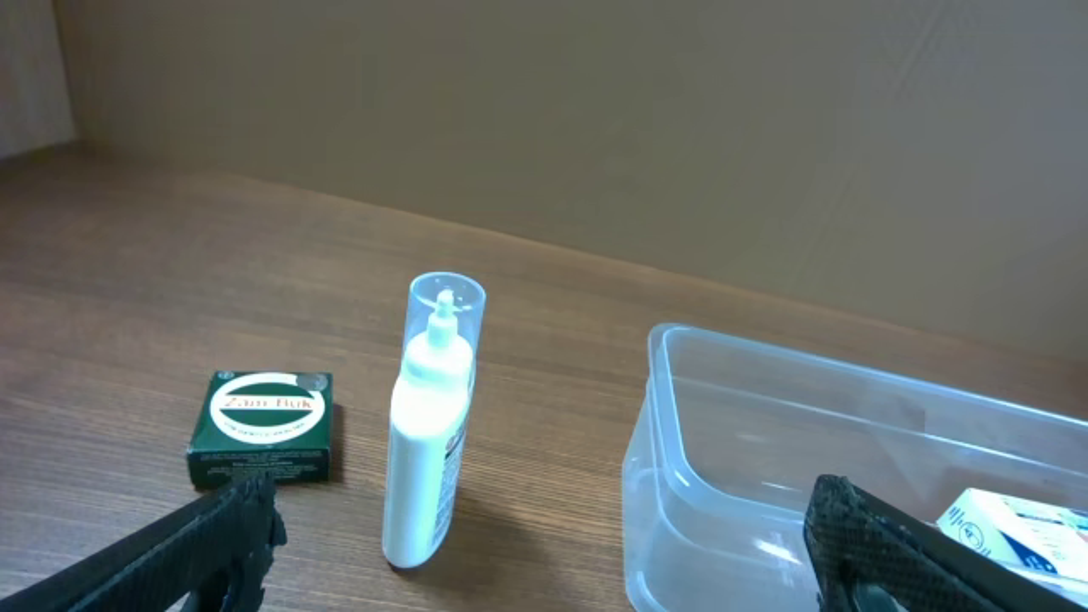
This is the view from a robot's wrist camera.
**If I push the dark green box at (x=262, y=432) from its left side, will it move away from the centre or toward the centre of the photo?
[A] toward the centre
[B] away from the centre**
[A] toward the centre

**If you covered the half of the photo that doesn't show the part of the container at (x=765, y=415), which half would stay visible, right or left?
[A] left
[B] right**
[B] right

**To look directly at the dark green box at (x=262, y=432), should a person sharing the camera's viewpoint turn right or left?
[A] right
[B] left**
[B] left

**To drag the container at (x=765, y=415) toward the centre of the photo, which way should it be pulled, left or right?
[A] left
[B] right**
[A] left

